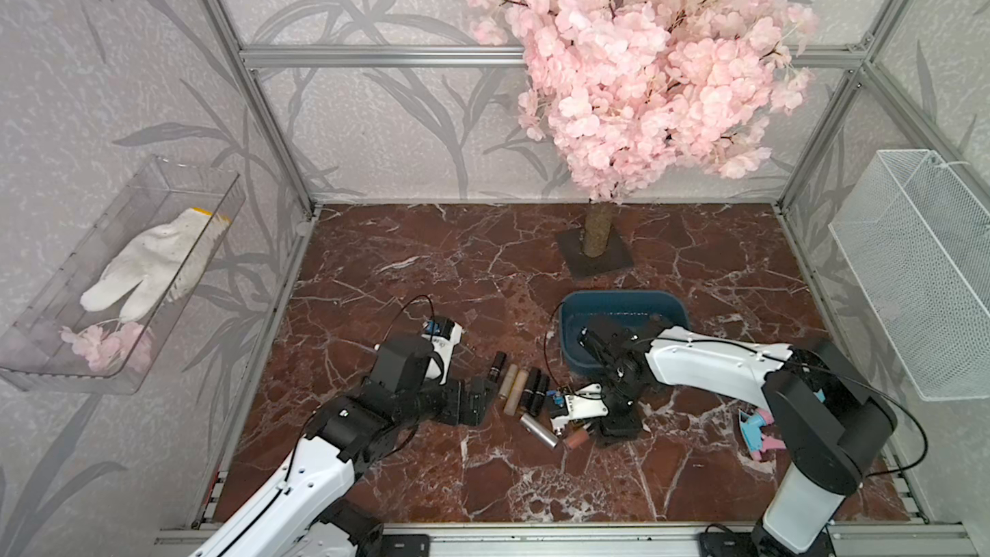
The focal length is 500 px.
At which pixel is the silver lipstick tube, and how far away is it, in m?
(541, 432), 0.864 m
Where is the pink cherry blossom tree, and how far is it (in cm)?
(650, 57), 61.8 cm
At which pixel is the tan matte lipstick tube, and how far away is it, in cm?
(513, 399), 90.6 cm
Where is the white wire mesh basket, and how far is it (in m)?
(975, 324), 0.616 m
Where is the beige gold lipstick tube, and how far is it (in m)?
(506, 383), 0.923 m
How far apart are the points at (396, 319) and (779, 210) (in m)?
0.958
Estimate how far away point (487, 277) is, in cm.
109.5
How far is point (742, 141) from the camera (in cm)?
76.9
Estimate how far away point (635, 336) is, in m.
0.691
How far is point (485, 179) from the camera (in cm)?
122.4
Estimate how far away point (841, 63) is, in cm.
97.2
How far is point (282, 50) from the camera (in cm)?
94.8
